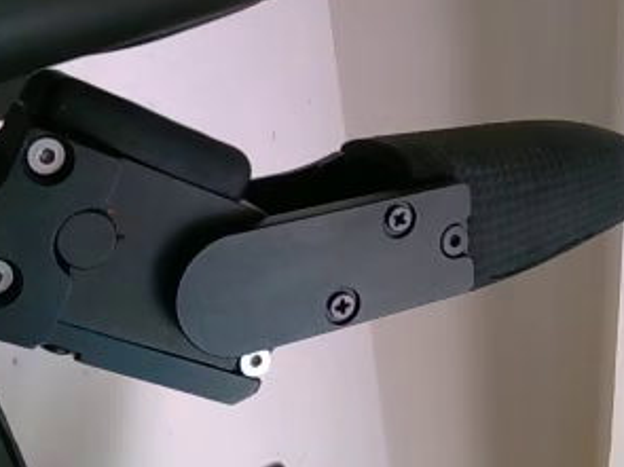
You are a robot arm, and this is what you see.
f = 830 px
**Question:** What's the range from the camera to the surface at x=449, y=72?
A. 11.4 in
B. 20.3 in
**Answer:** B

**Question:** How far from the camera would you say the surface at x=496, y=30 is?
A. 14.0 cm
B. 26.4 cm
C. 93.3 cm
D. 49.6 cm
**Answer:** D

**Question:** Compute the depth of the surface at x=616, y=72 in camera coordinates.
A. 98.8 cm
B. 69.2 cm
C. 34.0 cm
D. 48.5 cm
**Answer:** D

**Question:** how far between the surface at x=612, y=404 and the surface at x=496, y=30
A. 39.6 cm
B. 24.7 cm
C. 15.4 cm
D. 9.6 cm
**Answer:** B

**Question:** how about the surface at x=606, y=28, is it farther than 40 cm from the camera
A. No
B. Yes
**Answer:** B

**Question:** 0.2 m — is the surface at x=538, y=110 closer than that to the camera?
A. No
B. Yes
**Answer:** A

